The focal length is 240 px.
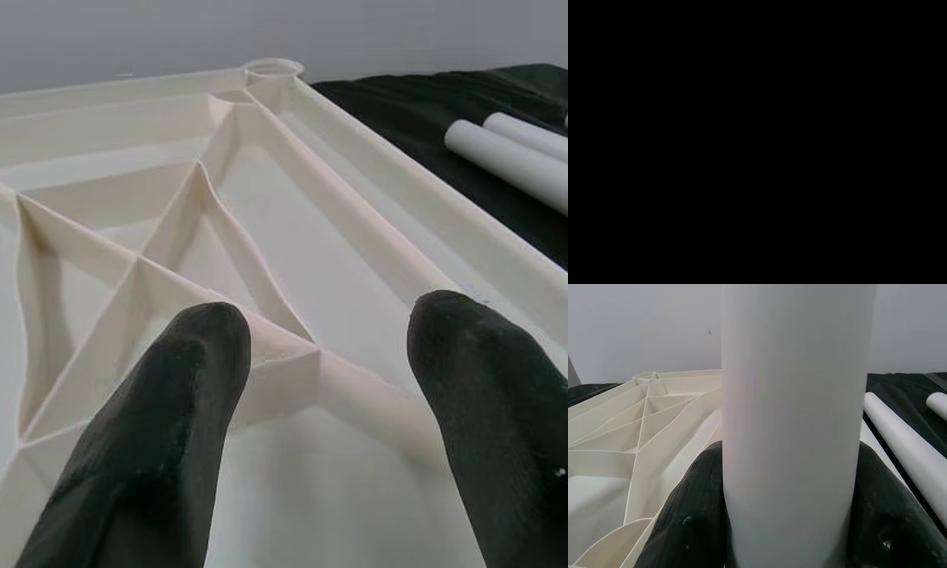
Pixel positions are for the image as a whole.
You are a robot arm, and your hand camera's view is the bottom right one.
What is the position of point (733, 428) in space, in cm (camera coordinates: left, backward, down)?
(0.6, -5.8, 0.1)

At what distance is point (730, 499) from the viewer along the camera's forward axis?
6.2cm

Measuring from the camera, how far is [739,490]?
2.35 inches

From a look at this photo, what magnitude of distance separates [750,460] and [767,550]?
0.075 ft

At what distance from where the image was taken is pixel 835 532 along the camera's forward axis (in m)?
0.060

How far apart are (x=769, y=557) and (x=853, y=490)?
0.027 meters

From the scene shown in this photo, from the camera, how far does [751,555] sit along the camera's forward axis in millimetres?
60

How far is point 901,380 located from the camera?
0.474 metres

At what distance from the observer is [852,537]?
6.2cm

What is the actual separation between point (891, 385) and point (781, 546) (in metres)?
0.476

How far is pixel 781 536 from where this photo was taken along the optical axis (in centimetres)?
5.7

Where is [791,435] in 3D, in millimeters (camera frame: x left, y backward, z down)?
(-8, -54, 3)

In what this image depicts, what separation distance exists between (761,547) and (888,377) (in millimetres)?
519

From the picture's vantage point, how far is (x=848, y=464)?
5.9cm

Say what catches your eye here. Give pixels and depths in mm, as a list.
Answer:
- leg [799,402]: 54 mm
